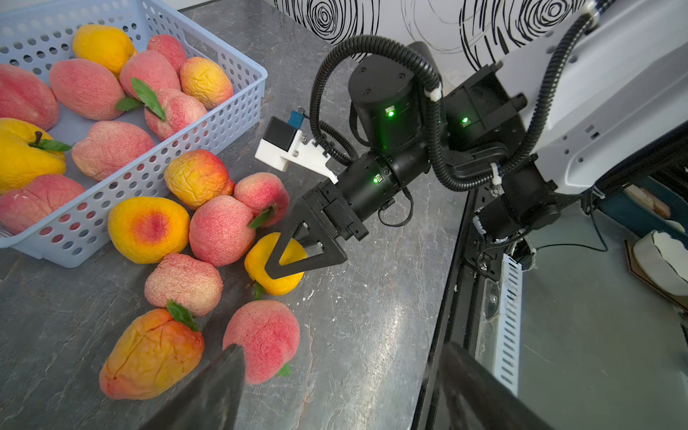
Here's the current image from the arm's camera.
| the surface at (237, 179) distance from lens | 36.2 cm |
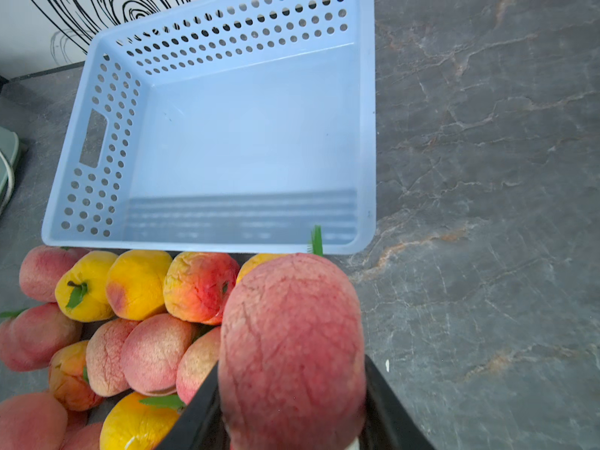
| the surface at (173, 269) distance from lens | 23.0 cm |
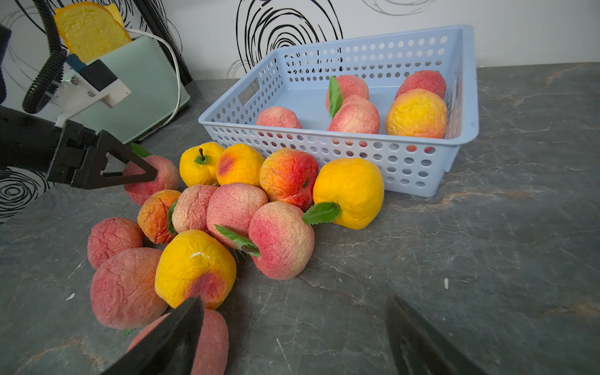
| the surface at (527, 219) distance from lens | 19.8 cm |
